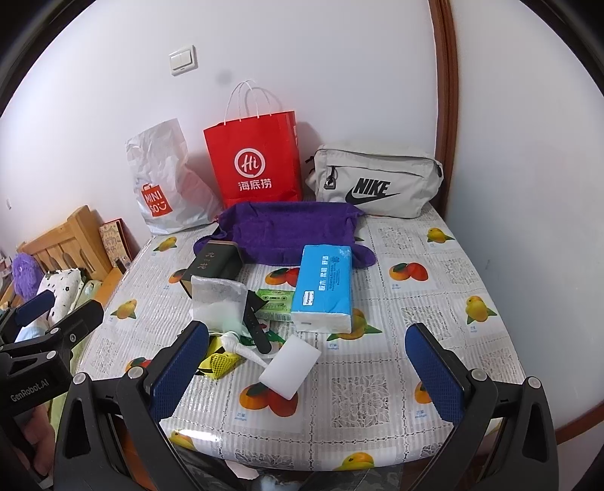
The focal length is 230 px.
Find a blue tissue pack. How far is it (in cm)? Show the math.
Location: (321, 306)
Opposite edges: (296, 288), (350, 289)
Size in the image = √((350 − 296)² + (289 − 288)²) = 54 px
Real size ≈ 8.5 cm
Distance from the camera = focal length × real size ÷ size in the image = 230 × 8.5 ÷ 54 = 36.2 cm
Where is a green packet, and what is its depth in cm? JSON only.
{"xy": [278, 309], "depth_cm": 36.9}
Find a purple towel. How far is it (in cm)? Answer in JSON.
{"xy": [271, 234], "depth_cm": 57.1}
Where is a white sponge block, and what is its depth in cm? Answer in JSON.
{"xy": [286, 372], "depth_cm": 27.6}
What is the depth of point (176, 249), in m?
0.572
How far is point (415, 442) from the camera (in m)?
0.205
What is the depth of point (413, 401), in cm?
25.1
